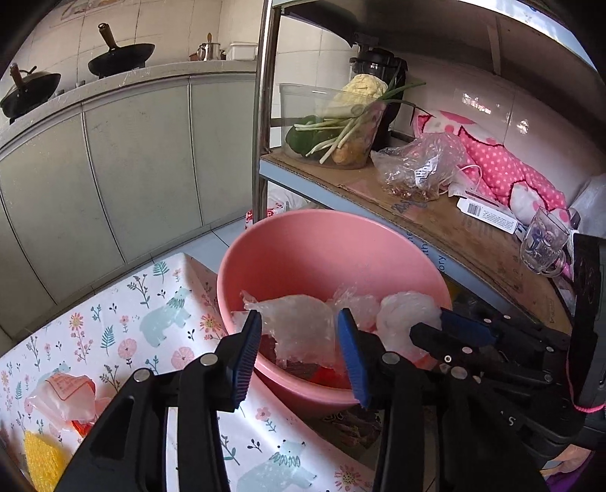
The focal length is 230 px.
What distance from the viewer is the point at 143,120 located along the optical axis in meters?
0.55

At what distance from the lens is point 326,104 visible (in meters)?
0.34

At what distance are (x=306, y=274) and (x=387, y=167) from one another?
20.8 cm

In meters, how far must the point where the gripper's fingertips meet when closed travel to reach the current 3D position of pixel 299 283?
0.20

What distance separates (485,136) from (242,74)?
0.87m

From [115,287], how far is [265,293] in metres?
0.18

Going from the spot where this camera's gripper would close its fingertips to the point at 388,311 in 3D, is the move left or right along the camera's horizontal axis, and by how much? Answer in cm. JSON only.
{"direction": "right", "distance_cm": 6.5}

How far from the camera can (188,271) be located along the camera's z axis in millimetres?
226

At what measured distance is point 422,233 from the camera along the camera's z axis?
292 mm

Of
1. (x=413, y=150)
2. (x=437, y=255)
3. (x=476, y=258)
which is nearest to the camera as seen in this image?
(x=476, y=258)

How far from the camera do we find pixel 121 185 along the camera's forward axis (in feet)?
2.02

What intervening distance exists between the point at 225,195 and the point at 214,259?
298 millimetres

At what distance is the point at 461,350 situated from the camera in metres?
0.10

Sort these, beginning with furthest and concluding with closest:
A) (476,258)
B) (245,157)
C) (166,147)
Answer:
(245,157) → (166,147) → (476,258)

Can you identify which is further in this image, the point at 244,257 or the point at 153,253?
the point at 153,253

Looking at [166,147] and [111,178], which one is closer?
[111,178]

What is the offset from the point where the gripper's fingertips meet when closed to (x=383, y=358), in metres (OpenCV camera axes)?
(0.030, 0.002, -0.055)

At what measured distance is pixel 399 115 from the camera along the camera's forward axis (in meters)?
0.54

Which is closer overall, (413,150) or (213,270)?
(413,150)

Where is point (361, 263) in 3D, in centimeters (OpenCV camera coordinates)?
(8.2, 0.8, 31.7)

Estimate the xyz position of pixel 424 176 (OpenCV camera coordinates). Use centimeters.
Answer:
(17.9, -11.8, 29.4)

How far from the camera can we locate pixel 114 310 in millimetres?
177

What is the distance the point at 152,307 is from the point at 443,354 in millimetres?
248

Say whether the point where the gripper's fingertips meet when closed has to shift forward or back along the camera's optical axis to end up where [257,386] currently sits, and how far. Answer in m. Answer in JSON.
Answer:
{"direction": "forward", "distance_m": 0.023}

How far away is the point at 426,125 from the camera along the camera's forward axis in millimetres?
463

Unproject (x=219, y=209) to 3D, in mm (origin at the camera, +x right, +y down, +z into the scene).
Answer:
(-384, -224, 1024)

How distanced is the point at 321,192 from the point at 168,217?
2.425ft
